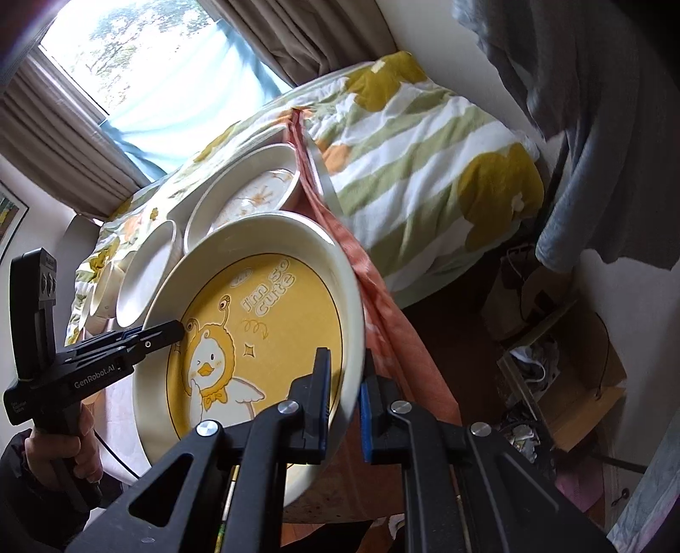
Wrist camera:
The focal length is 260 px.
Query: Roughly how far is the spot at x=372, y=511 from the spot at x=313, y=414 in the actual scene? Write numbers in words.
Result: five inches
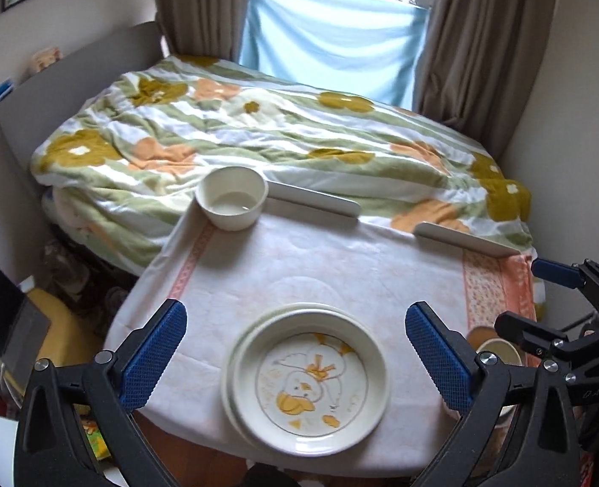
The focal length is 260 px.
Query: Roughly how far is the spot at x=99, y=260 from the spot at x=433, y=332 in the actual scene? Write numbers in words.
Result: forty-eight inches
